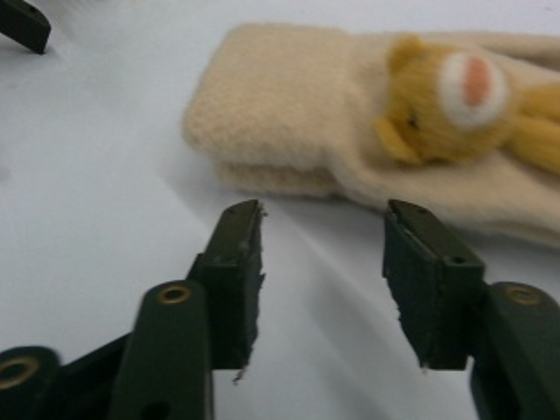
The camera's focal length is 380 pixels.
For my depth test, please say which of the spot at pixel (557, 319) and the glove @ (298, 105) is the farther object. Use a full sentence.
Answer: In terms of distance to the camera, between the spot at pixel (557, 319) and the glove @ (298, 105) the larger belongs to the glove @ (298, 105).
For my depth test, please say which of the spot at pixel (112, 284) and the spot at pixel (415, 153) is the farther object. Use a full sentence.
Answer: In terms of distance to the camera, between the spot at pixel (112, 284) and the spot at pixel (415, 153) the larger belongs to the spot at pixel (112, 284).
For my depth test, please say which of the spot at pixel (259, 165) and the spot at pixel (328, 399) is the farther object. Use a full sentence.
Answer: In terms of distance to the camera, between the spot at pixel (259, 165) and the spot at pixel (328, 399) the larger belongs to the spot at pixel (259, 165).
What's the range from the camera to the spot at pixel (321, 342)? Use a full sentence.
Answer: The estimated depth of the spot at pixel (321, 342) from the camera is 12.7 cm.
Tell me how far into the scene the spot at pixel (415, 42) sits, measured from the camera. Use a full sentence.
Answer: The spot at pixel (415, 42) is at a depth of 11.9 cm.
